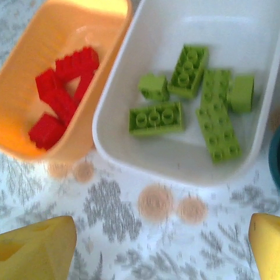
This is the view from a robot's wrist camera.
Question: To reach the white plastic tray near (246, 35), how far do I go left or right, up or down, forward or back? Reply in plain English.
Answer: Move the gripper 4.3 inches to the right, 2.8 inches up and 9.5 inches forward.

